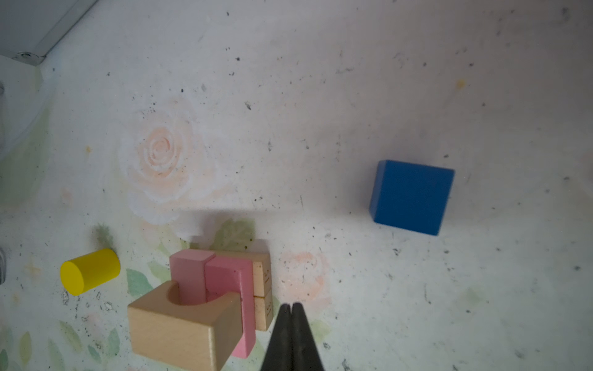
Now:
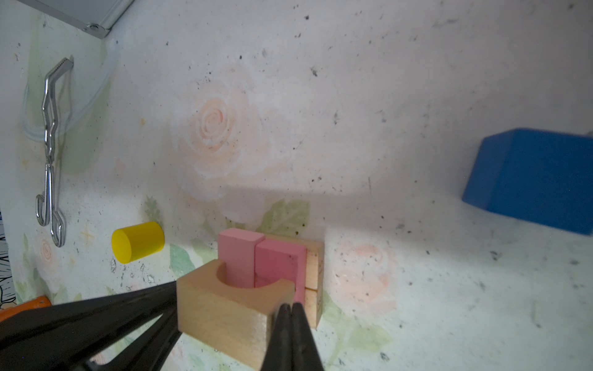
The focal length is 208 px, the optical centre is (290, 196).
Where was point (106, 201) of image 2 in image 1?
[52, 231]
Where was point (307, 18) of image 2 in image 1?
[238, 59]
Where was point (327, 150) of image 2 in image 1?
[265, 173]
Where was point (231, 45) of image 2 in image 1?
[173, 79]
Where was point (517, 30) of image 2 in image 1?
[392, 80]
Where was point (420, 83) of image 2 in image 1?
[331, 117]
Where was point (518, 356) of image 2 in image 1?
[419, 327]
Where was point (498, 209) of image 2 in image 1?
[380, 220]
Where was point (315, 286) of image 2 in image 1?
[262, 293]
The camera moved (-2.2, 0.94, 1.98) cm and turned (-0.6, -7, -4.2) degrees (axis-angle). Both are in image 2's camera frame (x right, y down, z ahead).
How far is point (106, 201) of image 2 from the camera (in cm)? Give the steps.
In image 1: (52, 231)
Lens distortion: small
With the camera's turn undone = (52, 231) rotated by (0.6, 7, 4.2) degrees = (102, 210)
Parallax in y = 210 − 201 = 9 px, too small to triangulate
Depth by eye ≈ 24.0 cm
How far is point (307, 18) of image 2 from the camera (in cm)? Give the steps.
In image 1: (238, 59)
Lens distortion: small, but non-square pixels can throw off triangulation
Depth by eye ≈ 12.7 cm
